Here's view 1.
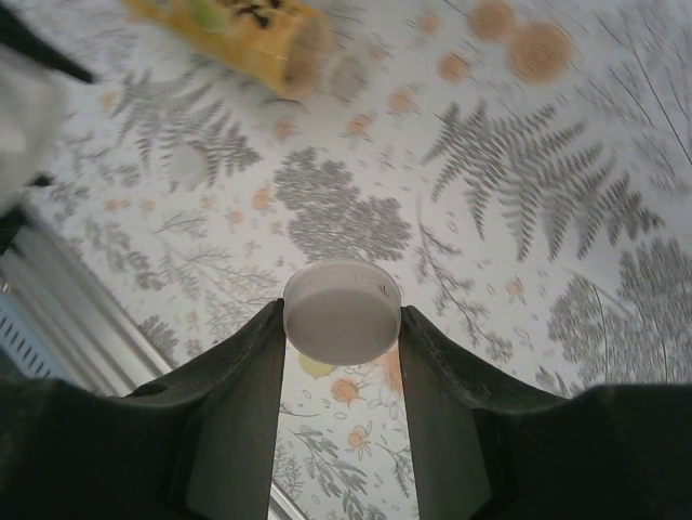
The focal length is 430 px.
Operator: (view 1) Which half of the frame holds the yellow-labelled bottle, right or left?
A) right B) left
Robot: B)
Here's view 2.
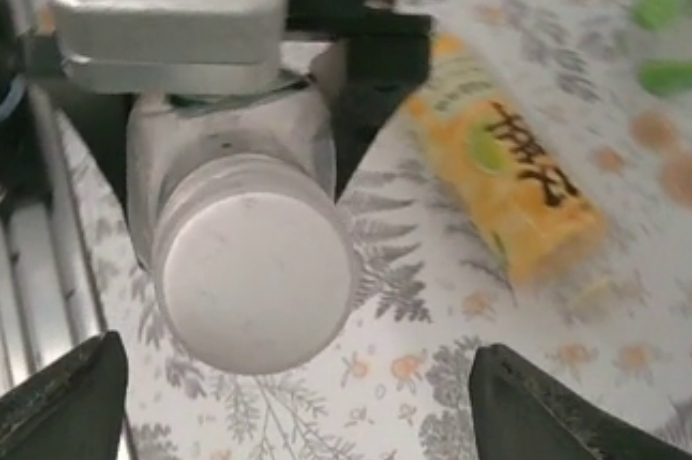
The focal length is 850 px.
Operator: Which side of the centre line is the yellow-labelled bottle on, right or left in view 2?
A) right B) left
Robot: A)
